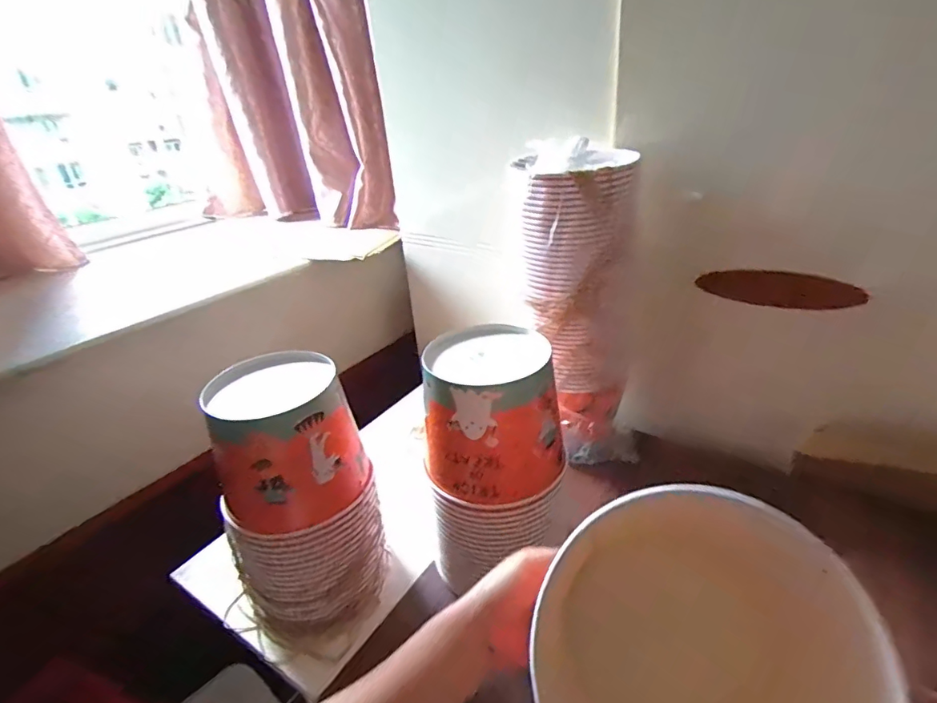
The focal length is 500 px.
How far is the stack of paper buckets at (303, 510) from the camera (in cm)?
55.0
